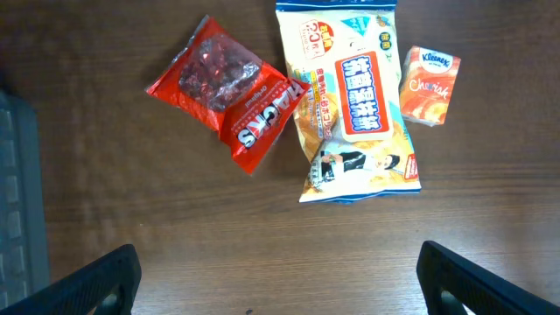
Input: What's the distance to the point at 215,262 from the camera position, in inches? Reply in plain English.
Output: The camera sees the point at 215,262 at a depth of 13.2 inches.
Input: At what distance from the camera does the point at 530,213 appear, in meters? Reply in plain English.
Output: The camera is separated from the point at 530,213 by 0.327 meters.
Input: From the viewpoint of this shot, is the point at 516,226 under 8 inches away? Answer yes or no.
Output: No.
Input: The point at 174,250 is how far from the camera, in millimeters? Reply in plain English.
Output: The camera is separated from the point at 174,250 by 337 millimeters.
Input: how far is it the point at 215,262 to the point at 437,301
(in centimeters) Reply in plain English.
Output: The distance separating the point at 215,262 and the point at 437,301 is roughly 29.2 centimeters.
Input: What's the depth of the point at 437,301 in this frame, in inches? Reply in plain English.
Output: The distance from the camera to the point at 437,301 is 3.3 inches.
